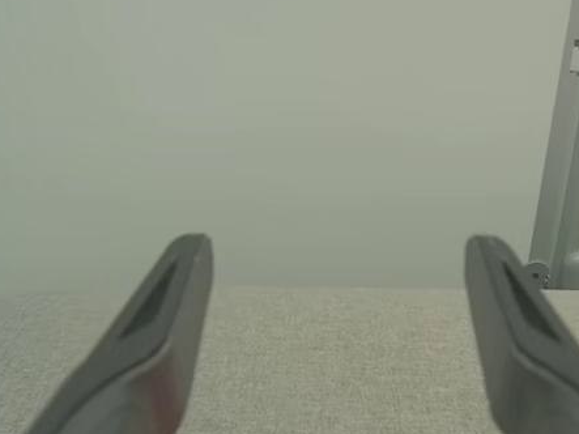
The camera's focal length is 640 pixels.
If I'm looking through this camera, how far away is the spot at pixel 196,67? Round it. about 0.69m
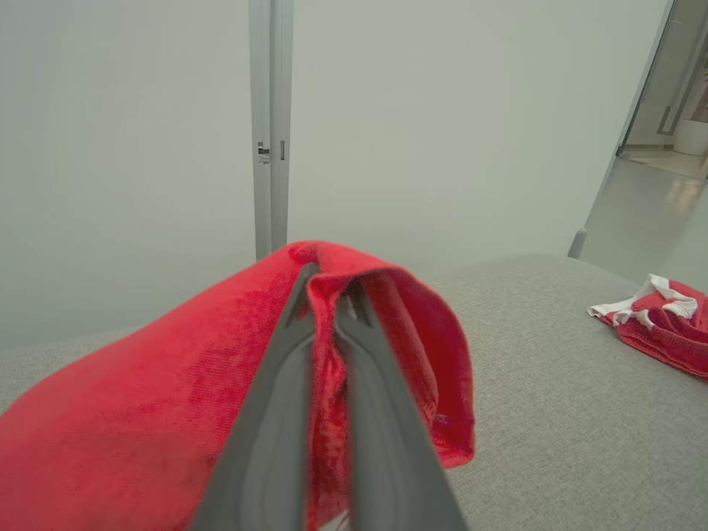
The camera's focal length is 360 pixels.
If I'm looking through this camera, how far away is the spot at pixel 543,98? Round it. about 0.85m
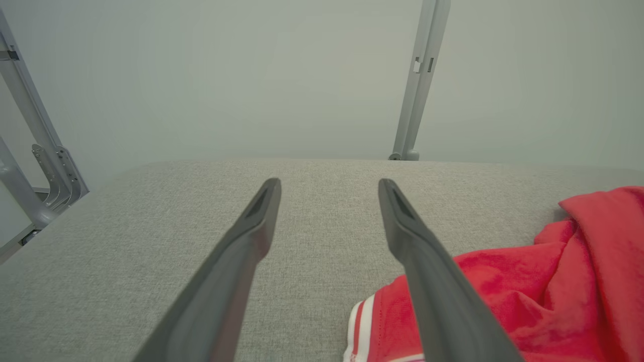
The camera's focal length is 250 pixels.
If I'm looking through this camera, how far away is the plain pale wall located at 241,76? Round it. about 0.61m
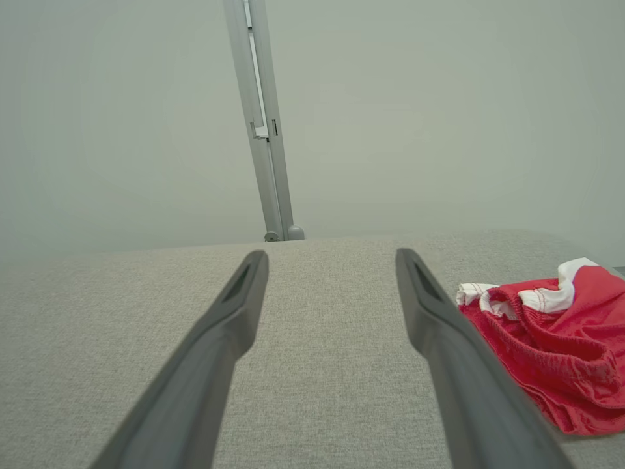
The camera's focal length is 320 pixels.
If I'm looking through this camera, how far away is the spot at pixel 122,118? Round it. about 0.70m
